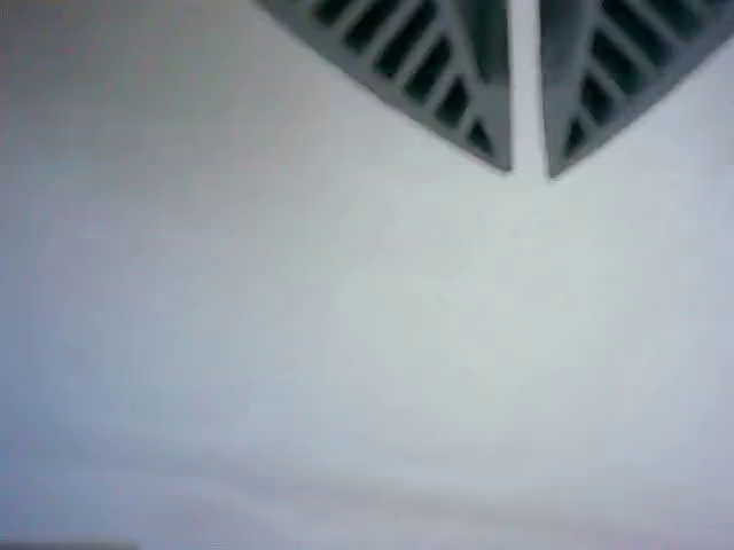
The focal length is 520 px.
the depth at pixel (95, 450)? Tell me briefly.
The distance from the camera to pixel (95, 450) is 18.5 cm.

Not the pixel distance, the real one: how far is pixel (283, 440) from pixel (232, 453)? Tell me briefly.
As the crow flies, pixel (283, 440) to pixel (232, 453) is 1.9 cm.

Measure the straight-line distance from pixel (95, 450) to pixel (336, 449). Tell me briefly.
Pixel (95, 450) and pixel (336, 449) sit about 8.6 cm from each other.

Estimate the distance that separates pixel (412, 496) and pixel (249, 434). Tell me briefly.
The vector from pixel (412, 496) to pixel (249, 434) has a length of 6.5 cm.

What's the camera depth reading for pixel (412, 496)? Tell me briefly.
From where the picture was taken, pixel (412, 496) is about 19.1 cm away.

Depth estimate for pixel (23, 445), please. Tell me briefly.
Pixel (23, 445) has a depth from the camera of 18.3 cm.

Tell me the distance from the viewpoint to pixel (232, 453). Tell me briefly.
In this image, the depth of pixel (232, 453) is roughly 19.1 cm.

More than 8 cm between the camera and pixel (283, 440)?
yep

